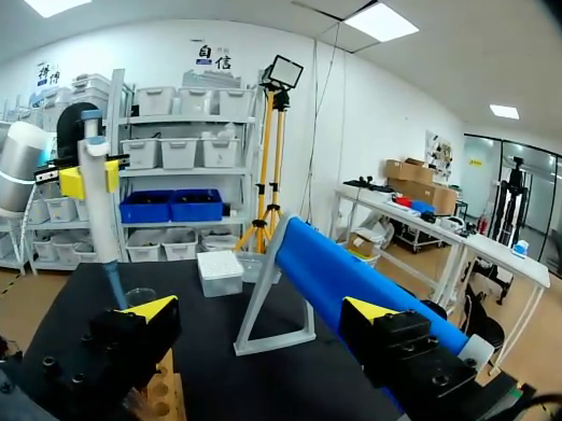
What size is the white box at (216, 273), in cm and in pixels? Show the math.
Real span ≈ 10.7 cm
Opposite edges: (200, 276), (243, 270)
Apparent span = √((243 - 200)² + (276 - 270)²) = 43 px
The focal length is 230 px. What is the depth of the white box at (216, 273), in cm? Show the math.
Distance from the camera = focal length × real span / apparent span = 230 × 10.7 / 43 = 57.2 cm
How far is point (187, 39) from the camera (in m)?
1.72
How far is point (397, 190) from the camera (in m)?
2.81
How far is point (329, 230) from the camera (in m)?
2.83
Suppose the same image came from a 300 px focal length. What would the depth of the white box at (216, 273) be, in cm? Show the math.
Distance from the camera = focal length × real span / apparent span = 300 × 10.7 / 43 = 74.7 cm
